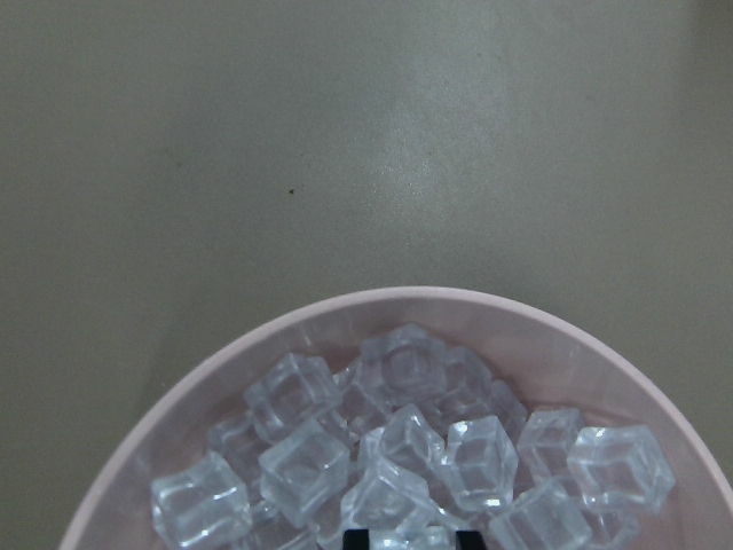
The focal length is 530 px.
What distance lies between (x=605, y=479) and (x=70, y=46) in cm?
30.0

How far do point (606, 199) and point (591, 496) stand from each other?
6.58 inches

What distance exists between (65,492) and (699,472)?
9.35 inches

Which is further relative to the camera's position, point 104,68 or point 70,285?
point 104,68

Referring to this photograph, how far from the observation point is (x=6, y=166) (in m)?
0.24

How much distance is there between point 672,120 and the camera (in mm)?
303

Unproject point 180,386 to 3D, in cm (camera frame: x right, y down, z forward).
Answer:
(-5.0, 3.0, 14.0)

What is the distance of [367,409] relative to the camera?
0.613 feet

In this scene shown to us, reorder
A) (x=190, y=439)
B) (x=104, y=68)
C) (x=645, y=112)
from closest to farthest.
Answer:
1. (x=190, y=439)
2. (x=104, y=68)
3. (x=645, y=112)

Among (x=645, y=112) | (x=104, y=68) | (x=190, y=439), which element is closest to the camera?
(x=190, y=439)

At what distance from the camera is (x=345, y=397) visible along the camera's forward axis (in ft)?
0.61

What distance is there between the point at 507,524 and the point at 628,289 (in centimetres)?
15.3

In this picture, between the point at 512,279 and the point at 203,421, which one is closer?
the point at 203,421

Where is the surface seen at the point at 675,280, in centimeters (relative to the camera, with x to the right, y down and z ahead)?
(16.4, 0.4, 28.2)

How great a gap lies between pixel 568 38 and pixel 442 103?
0.295 ft

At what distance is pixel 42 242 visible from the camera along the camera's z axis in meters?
0.24

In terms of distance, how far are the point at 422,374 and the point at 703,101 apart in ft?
0.84

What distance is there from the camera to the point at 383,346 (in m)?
0.18

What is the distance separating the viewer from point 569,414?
18.9 centimetres

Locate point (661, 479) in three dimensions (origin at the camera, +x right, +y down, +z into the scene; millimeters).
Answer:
(95, 67, 171)

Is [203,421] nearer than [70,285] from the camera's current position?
Yes

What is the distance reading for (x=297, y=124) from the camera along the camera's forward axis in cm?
26.9

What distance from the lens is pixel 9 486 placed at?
0.714 ft
